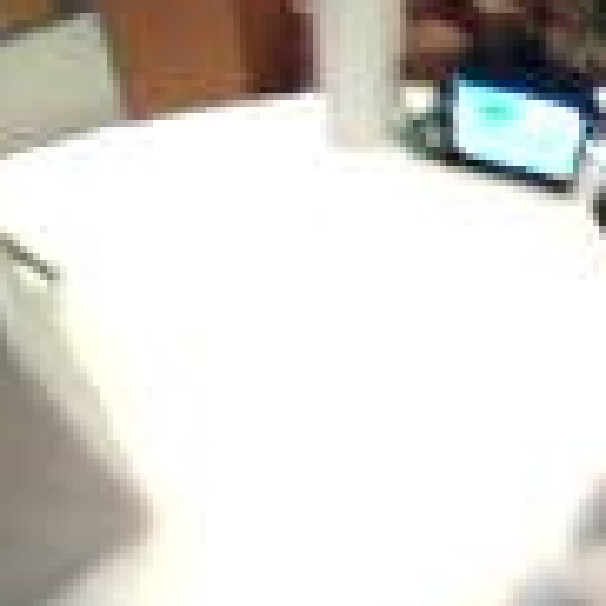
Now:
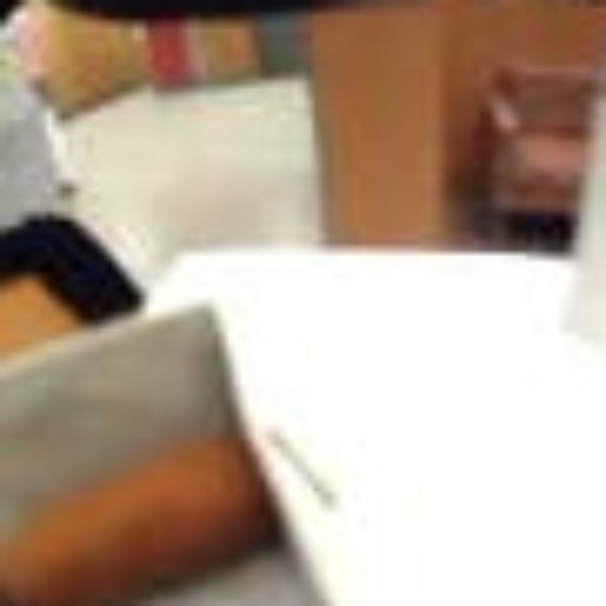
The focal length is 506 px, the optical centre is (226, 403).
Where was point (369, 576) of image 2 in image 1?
[160, 352]
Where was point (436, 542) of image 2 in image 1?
[219, 311]
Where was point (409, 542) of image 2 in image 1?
[194, 317]
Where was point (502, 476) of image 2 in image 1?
[277, 248]
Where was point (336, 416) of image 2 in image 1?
[117, 242]
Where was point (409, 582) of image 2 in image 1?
[199, 348]
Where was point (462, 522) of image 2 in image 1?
[243, 291]
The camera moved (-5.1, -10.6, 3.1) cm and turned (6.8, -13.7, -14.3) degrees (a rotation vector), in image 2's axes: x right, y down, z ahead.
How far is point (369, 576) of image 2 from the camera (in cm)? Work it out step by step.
In image 1: (160, 352)
Lens distortion: too large to triangulate
Estimated depth: about 31.1 cm
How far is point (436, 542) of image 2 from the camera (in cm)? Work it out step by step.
In image 1: (219, 311)
Lens distortion: too large to triangulate
Estimated depth: about 31.9 cm
